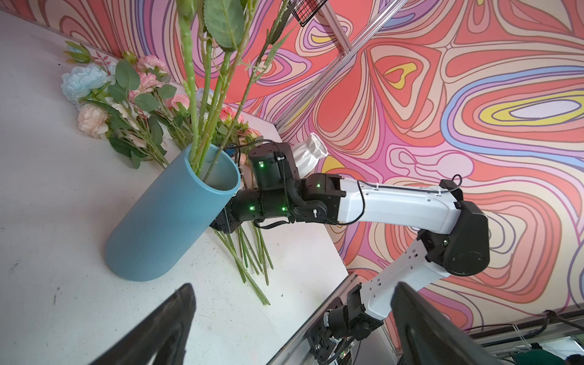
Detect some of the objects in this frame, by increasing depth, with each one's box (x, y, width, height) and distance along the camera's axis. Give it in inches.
- green flower stem: [191, 51, 40, 122]; 8.5 in
- blue vase: [106, 146, 134, 135]; 8.7 in
- light blue artificial flower: [61, 64, 54, 41]; 13.3 in
- pink artificial flower: [129, 72, 35, 30]; 17.7 in
- pink artificial flower: [137, 55, 33, 19]; 19.4 in
- pink artificial flower: [242, 128, 19, 11]; 26.2 in

